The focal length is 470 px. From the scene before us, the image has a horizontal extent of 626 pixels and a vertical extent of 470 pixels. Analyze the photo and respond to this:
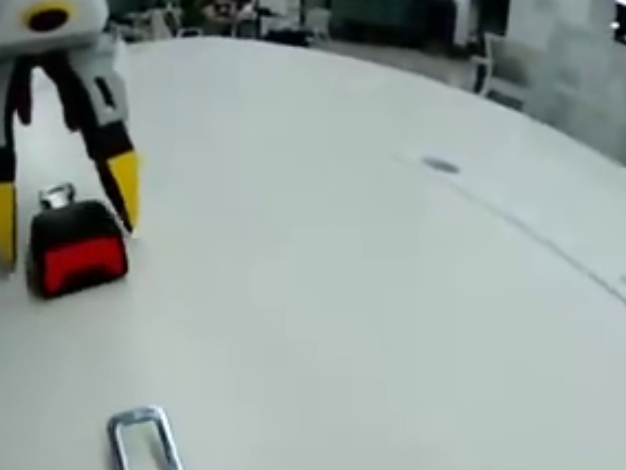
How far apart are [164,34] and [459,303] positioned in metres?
5.746

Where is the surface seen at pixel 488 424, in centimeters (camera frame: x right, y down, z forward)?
(7.9, 7.5, 18.0)

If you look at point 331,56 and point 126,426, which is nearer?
point 126,426

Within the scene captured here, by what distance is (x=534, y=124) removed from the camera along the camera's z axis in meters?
0.888

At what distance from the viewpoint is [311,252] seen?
0.929ft

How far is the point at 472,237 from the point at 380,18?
6.174m

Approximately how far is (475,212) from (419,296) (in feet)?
0.511

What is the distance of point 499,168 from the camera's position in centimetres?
52.2

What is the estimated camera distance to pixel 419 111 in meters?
0.726

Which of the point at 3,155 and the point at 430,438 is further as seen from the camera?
the point at 3,155

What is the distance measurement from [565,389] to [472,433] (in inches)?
2.85

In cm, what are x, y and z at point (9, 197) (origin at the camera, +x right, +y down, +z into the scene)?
(-16.4, -3.0, 22.2)

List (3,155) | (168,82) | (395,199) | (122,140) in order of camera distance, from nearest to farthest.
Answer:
(3,155)
(122,140)
(395,199)
(168,82)

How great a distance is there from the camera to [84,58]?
25.0cm

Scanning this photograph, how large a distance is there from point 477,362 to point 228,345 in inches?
4.79

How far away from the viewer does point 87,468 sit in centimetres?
13.4

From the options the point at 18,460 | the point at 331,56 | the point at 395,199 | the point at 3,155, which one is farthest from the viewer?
the point at 331,56

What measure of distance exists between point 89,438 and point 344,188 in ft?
0.930

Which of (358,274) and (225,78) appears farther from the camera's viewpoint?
(225,78)

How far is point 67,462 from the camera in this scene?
0.134 meters

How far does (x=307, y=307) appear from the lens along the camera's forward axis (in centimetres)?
23.4

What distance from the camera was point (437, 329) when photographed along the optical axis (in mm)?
233

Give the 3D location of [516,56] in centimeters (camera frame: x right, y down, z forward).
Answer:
(132.9, -118.2, 261.6)
